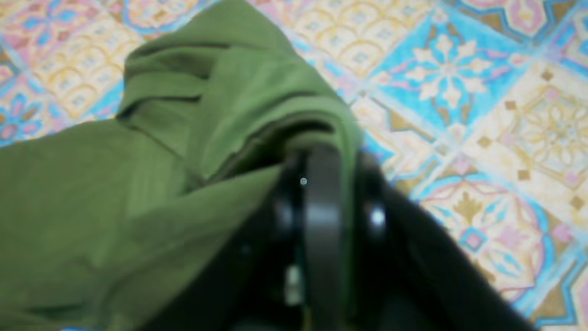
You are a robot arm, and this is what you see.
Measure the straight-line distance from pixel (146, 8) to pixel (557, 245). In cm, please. 38 cm.
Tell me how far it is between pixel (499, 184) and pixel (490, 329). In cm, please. 22 cm.
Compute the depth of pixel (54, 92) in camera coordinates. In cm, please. 40 cm.
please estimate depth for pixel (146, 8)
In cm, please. 42 cm.
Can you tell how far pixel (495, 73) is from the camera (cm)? 29 cm.
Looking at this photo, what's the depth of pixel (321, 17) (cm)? 36 cm.
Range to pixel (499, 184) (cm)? 26 cm.
